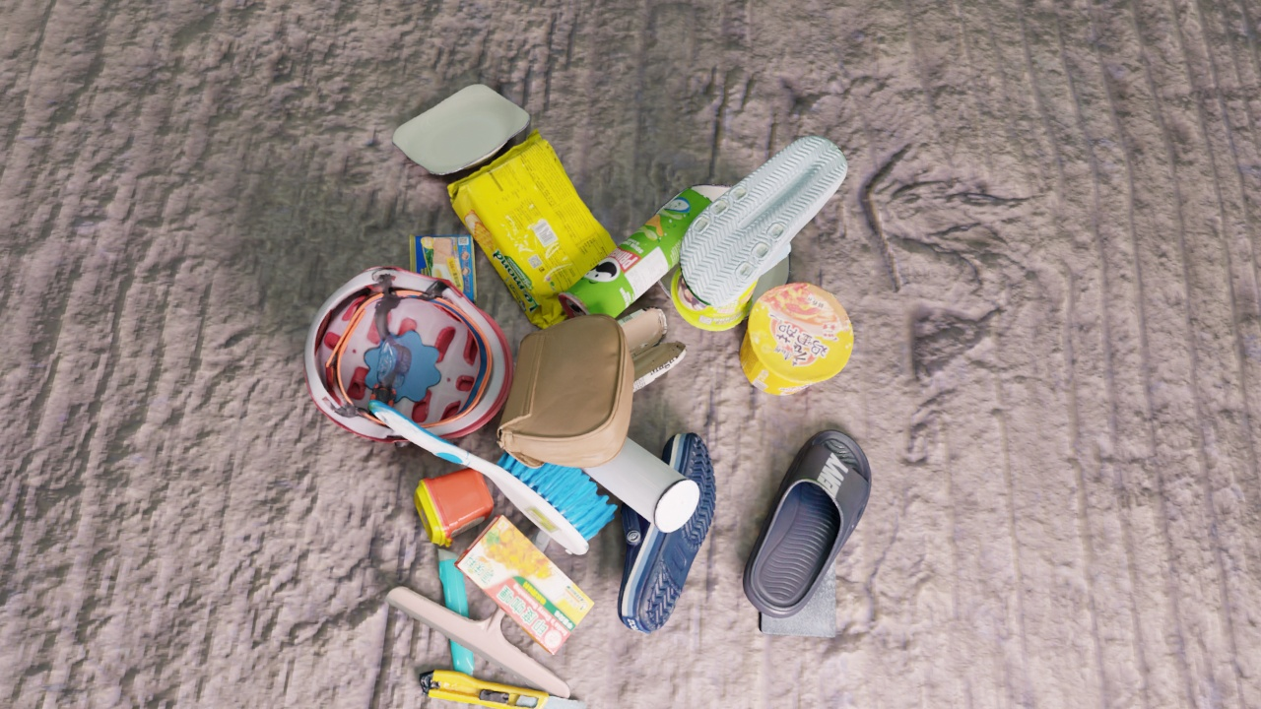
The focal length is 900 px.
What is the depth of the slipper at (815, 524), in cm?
112.9
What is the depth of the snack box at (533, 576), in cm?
105.2
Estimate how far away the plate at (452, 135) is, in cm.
124.8
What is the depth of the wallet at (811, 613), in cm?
114.4
